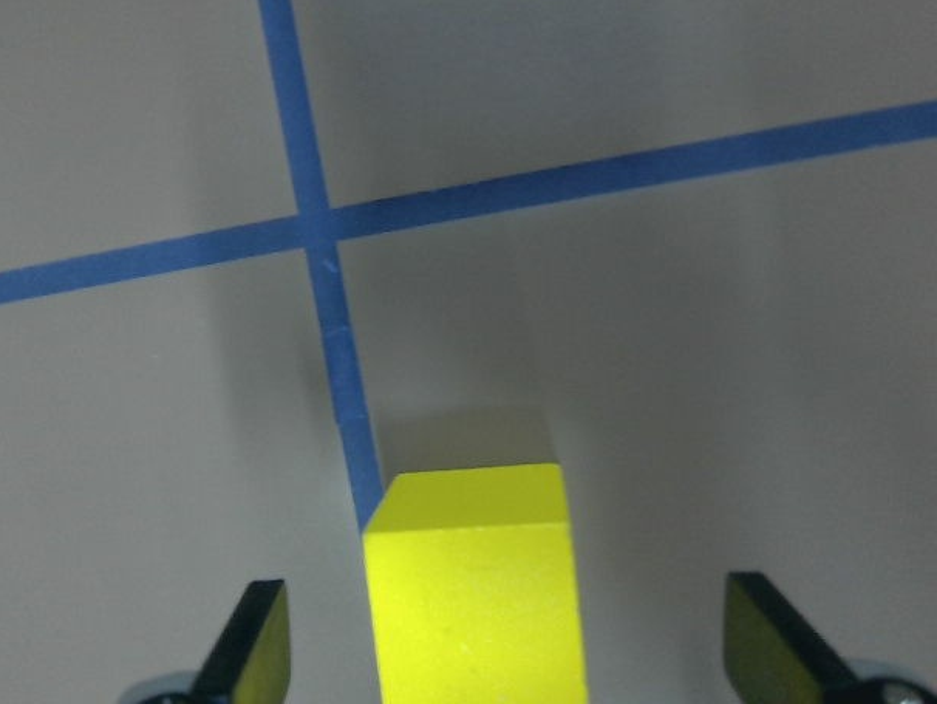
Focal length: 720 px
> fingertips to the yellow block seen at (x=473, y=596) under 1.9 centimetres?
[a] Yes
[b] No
a
